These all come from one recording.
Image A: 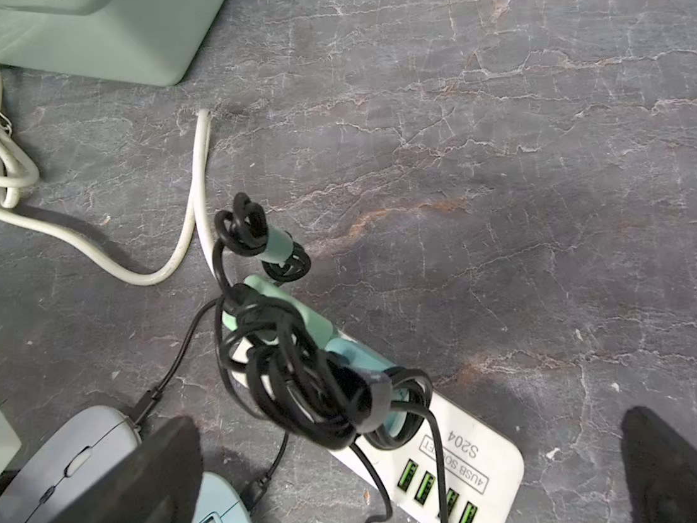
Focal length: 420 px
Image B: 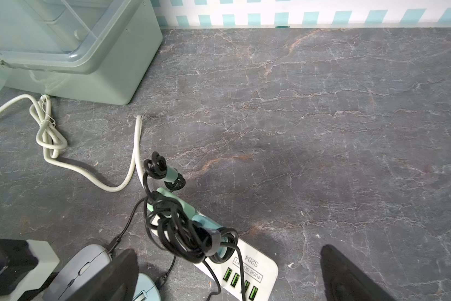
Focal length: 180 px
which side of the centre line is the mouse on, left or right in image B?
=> left
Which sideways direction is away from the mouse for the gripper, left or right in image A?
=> right
